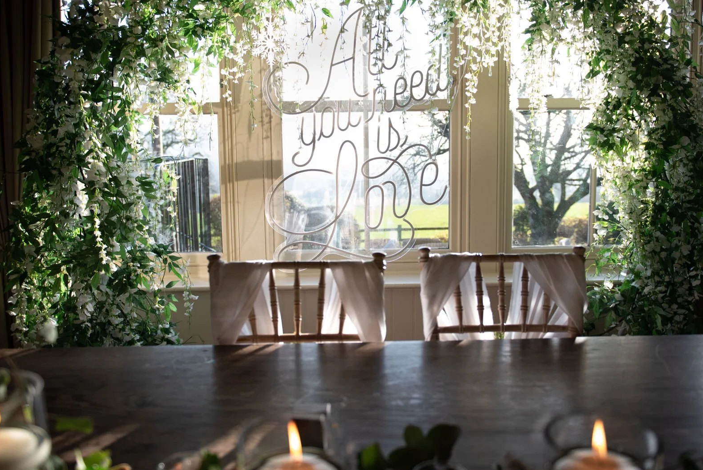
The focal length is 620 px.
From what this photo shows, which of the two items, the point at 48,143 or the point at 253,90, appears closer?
the point at 48,143

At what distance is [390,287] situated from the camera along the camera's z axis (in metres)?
2.89

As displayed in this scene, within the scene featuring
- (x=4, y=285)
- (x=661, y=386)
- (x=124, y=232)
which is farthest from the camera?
(x=4, y=285)

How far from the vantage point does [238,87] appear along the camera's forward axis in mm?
2961

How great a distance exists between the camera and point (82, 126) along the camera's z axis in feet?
6.66

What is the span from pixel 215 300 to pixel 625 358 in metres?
1.05

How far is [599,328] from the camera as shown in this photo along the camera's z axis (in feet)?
9.48

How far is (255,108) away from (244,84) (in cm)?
13

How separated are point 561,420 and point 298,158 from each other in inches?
94.2

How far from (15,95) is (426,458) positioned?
255cm

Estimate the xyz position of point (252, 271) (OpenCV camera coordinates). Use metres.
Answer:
(-0.28, 0.10, 1.78)

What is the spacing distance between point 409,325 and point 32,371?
186 centimetres

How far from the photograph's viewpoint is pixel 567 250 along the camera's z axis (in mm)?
3091

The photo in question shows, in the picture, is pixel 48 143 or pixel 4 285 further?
pixel 4 285

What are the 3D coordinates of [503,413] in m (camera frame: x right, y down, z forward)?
(0.27, 0.31, 1.09)

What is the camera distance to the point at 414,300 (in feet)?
9.58

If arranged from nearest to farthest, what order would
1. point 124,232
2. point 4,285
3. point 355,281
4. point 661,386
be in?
point 661,386 < point 355,281 < point 124,232 < point 4,285

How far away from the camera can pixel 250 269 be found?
1782 millimetres

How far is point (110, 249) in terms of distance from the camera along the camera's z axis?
209 centimetres

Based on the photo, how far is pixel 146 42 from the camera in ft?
6.93

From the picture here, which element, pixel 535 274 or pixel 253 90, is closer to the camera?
pixel 535 274

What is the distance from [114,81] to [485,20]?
1415mm

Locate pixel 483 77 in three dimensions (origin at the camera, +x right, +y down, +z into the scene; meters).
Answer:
(0.64, -0.76, 2.99)
